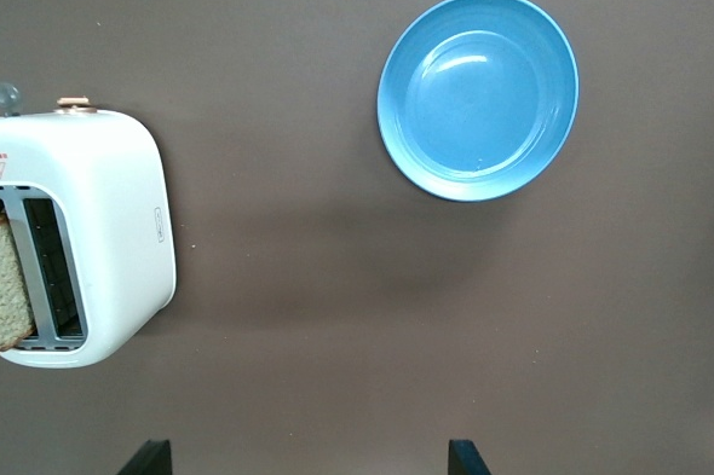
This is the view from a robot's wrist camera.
- Which side border of the image, left or right, has more space between it and the toaster?
= right
- Is less or more of the blue plate @ column 478, row 91 found on the photo's right half than on its left half?
= more
- Which side of the blue plate @ column 478, row 91 would you tap to send it away from the middle of the picture, right or left?
= left
- Which way should the toaster slide to get closer to the centre of the photo, left or right?
= right
